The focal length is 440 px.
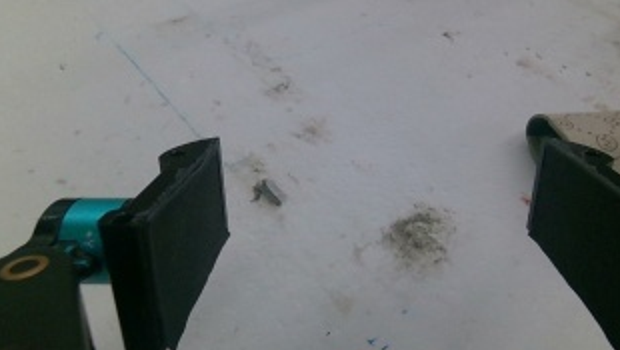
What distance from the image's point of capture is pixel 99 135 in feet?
0.704

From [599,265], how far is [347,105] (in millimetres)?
164

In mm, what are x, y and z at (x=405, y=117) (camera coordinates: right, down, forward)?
(50, -30, 223)

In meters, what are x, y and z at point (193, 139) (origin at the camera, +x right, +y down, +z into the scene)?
(-0.056, -0.017, 0.212)

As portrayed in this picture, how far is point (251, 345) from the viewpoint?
0.149 metres

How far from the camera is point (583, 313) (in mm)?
153

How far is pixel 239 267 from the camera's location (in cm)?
16.8

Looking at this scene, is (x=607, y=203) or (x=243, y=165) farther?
(x=243, y=165)

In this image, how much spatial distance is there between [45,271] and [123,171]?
5.54 inches

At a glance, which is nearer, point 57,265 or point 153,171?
point 57,265

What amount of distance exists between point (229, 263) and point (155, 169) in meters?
0.062

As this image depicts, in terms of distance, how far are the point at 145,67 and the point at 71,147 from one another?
0.066 metres

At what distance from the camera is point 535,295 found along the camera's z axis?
158 millimetres

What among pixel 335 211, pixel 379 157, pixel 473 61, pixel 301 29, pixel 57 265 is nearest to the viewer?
pixel 57 265

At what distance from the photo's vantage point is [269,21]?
0.284m

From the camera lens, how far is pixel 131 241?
0.071m

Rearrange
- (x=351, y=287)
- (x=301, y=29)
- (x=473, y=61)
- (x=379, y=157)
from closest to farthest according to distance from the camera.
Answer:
(x=351, y=287) < (x=379, y=157) < (x=473, y=61) < (x=301, y=29)

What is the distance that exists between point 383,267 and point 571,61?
19.3cm

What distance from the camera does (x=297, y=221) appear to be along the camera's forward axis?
181 mm

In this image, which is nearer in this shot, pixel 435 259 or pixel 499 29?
pixel 435 259

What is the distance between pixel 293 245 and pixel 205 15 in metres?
0.187

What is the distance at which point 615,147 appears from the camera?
6.76 inches

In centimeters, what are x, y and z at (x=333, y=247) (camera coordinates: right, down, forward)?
(0.9, 2.8, 17.3)
